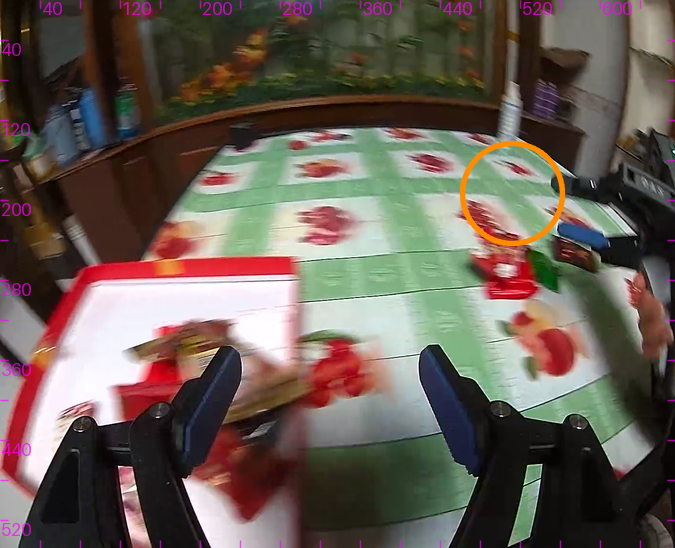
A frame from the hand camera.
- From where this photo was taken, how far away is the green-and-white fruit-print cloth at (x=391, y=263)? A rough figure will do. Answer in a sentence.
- The depth is 305 millimetres.
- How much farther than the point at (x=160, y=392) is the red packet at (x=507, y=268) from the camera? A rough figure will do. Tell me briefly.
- Around 92 millimetres, I think.
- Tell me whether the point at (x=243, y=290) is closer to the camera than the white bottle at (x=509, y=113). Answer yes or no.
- Yes
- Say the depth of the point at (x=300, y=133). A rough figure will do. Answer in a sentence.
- I'd estimate 676 millimetres.
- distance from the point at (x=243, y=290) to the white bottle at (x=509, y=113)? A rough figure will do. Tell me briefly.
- Around 745 millimetres, point to point.
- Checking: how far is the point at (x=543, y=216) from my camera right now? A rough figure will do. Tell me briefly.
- Looks like 373 millimetres.
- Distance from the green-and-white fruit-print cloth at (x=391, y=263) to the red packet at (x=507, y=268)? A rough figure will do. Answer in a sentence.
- I'd say 121 millimetres.
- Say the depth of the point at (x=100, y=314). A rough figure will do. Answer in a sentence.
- It's 239 millimetres away.
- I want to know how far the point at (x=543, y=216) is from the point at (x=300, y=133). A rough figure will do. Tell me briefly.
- Estimated: 575 millimetres.
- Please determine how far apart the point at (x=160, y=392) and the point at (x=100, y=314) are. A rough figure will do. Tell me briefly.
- Close to 152 millimetres.
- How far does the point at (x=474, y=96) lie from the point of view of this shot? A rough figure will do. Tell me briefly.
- Estimated at 1219 millimetres.
